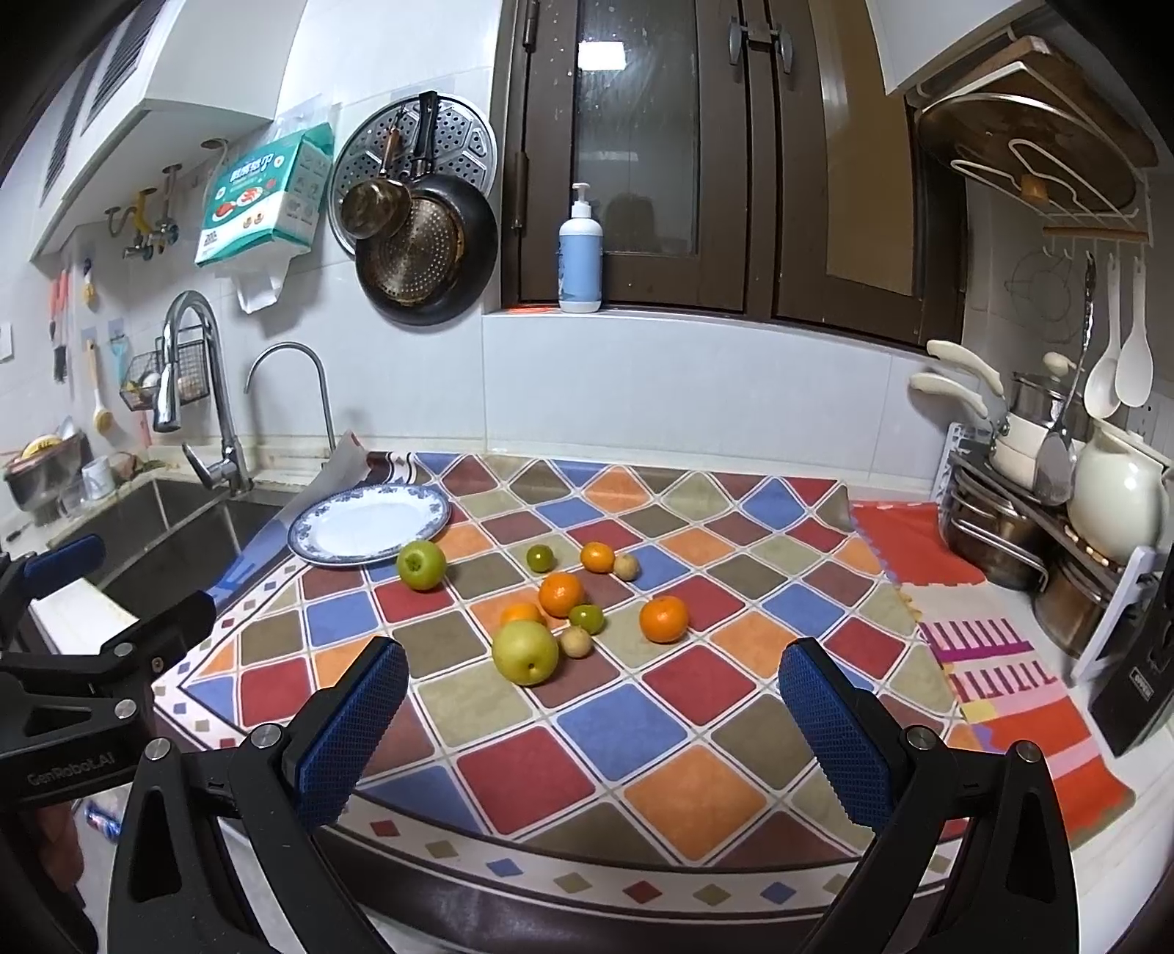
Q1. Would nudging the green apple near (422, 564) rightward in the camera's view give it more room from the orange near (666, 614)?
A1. no

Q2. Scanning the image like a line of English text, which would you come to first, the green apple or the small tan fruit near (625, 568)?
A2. the green apple

